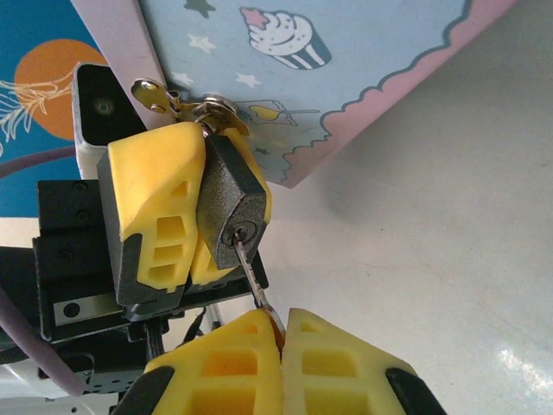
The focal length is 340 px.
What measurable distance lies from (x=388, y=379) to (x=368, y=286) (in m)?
0.125

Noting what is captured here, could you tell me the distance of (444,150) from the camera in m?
0.136

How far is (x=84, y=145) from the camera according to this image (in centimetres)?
16.3

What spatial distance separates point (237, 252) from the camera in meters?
0.105

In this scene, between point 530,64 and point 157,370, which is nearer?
point 157,370

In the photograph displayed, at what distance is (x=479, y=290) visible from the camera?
0.396 ft

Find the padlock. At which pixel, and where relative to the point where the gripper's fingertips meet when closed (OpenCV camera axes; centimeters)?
(226, 197), offset (-1.5, -3.6, 0.1)

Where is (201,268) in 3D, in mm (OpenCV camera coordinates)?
(-27, 23, 127)

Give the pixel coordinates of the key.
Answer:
(251, 271)

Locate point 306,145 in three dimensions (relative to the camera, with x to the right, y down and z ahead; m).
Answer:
(0.011, -0.022, 0.121)

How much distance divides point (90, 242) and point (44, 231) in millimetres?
18

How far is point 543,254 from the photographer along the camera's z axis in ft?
0.331

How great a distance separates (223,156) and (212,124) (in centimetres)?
2.3

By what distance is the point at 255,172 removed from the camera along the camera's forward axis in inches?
4.13

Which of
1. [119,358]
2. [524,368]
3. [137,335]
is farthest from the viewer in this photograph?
[119,358]

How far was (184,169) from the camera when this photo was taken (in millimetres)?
99

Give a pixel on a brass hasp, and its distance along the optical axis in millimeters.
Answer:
(156, 91), 106 millimeters

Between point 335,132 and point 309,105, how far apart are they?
0.015 m

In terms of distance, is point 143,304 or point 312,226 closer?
point 143,304

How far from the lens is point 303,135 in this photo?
0.377ft
